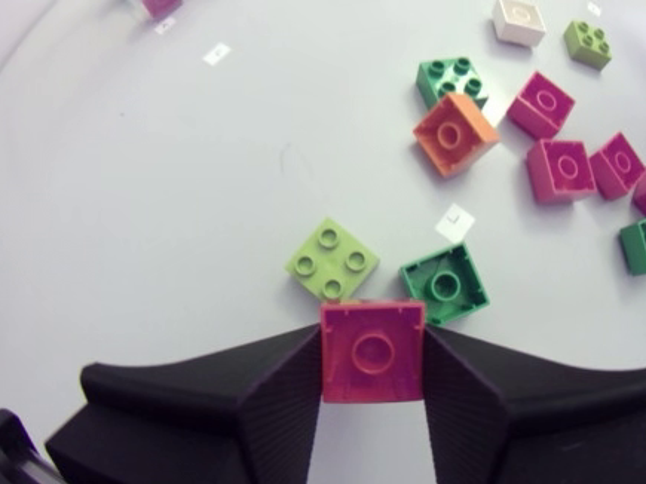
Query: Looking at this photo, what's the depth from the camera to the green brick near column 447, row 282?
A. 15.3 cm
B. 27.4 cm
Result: A
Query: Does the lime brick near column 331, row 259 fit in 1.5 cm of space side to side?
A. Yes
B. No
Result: B
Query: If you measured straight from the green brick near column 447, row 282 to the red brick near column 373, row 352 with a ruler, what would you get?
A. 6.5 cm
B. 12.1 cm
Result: A
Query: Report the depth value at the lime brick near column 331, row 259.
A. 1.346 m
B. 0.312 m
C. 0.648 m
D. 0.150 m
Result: D
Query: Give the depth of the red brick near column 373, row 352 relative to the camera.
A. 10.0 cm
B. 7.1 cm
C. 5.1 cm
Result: A
